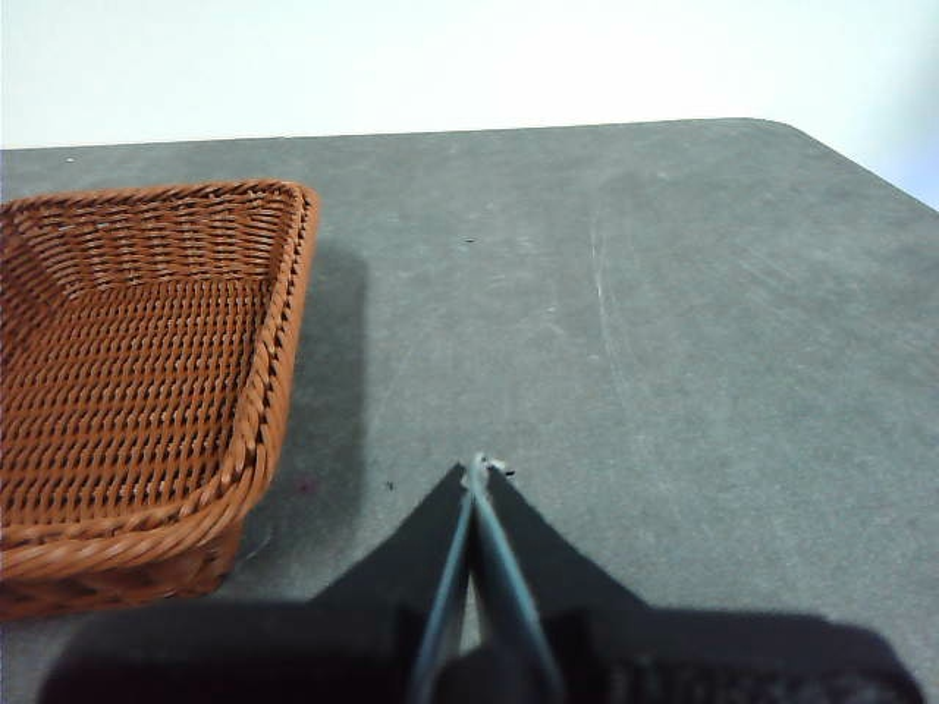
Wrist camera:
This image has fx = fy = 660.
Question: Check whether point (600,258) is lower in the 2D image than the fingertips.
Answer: No.

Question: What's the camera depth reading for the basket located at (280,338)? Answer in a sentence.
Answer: It's about 263 millimeters away.

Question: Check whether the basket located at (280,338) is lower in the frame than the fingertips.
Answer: No.

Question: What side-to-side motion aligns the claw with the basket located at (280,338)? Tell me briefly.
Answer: About 79 millimeters to the left, I think.

